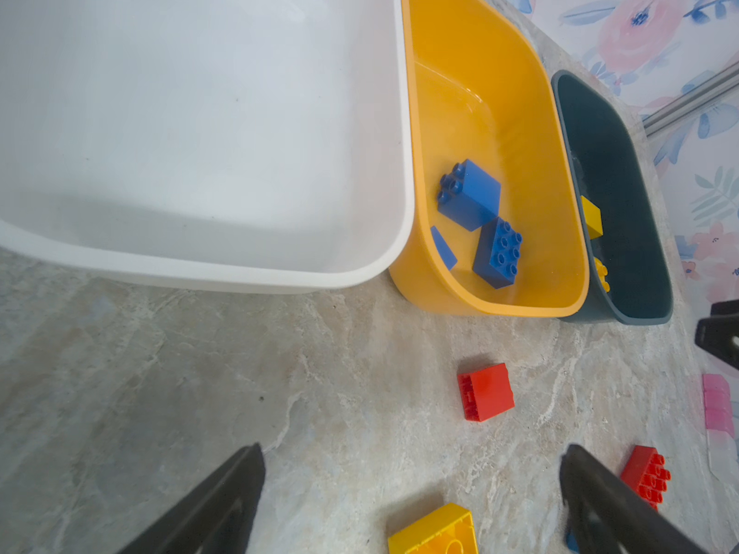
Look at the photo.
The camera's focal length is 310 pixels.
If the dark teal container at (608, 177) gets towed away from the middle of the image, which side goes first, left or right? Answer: right
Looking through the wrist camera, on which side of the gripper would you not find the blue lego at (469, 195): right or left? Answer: left
